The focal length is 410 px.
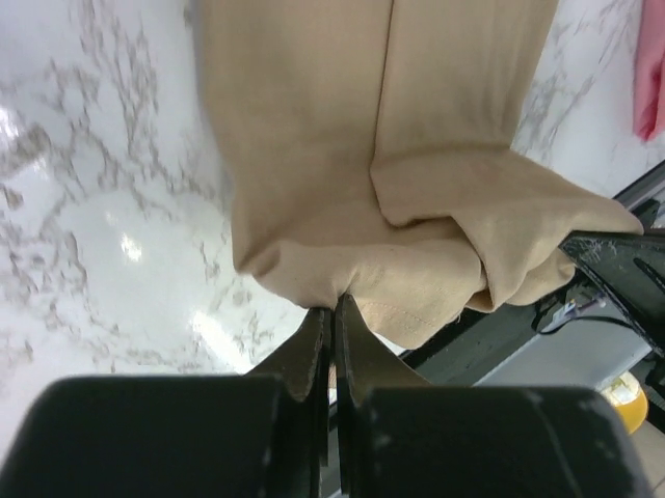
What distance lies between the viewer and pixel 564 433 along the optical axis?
0.101ft

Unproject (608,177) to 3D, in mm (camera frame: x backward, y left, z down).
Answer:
(-415, -278, -75)

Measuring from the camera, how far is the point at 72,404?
32 millimetres

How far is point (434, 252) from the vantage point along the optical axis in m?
0.18

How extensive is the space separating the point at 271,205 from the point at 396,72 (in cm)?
10.0

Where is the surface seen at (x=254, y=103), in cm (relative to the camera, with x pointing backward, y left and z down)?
(-19.5, 4.0, -7.1)

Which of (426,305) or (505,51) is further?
(505,51)

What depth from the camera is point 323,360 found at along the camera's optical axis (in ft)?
0.28

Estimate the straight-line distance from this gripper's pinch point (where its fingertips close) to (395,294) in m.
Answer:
0.03

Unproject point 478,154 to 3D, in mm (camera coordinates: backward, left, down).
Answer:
(-278, -96, -66)

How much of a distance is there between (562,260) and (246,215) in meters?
0.18

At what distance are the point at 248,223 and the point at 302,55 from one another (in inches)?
3.40

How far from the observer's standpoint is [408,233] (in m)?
0.20

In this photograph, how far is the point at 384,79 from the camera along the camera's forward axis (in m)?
0.22

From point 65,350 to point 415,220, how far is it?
19.8cm

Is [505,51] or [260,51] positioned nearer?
[260,51]

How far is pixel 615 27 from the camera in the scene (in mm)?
301

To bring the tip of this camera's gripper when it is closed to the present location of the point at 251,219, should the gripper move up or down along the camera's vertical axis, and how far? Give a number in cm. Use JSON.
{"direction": "up", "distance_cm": 3.5}

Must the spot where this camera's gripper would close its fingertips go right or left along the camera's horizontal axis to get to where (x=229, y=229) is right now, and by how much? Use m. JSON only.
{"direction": "left", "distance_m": 0.060}

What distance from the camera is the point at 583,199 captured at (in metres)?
0.21

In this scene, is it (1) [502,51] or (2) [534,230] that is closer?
(2) [534,230]

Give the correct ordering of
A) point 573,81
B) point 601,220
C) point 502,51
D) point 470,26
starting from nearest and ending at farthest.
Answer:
point 601,220, point 470,26, point 502,51, point 573,81

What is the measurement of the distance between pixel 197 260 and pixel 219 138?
0.07 metres

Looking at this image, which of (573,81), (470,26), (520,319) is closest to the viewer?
(470,26)

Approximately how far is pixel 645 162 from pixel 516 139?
234 millimetres

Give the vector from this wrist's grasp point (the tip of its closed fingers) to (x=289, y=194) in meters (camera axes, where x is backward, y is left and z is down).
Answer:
(-0.069, 0.025, -0.049)

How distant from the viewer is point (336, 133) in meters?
0.23
